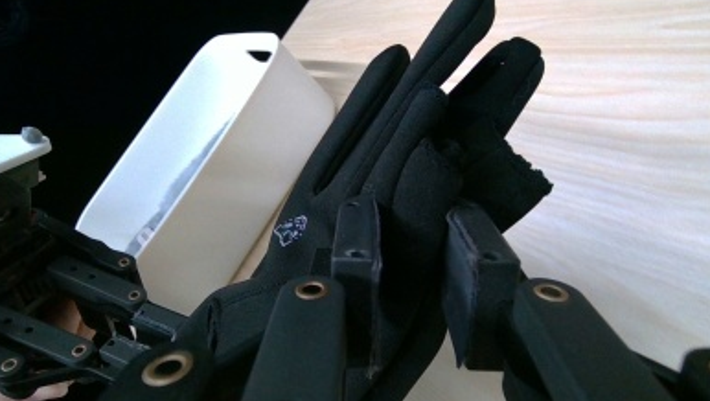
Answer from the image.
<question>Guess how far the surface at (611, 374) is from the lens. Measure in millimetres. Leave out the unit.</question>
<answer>50</answer>
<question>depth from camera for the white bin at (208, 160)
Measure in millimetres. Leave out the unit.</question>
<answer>324</answer>
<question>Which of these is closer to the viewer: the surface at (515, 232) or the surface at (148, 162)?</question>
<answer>surface at (515, 232)</answer>
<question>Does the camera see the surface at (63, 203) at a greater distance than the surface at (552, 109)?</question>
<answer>yes</answer>
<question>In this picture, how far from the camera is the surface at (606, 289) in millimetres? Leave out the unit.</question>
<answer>195</answer>
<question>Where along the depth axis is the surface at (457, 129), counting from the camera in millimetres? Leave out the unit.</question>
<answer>107</answer>
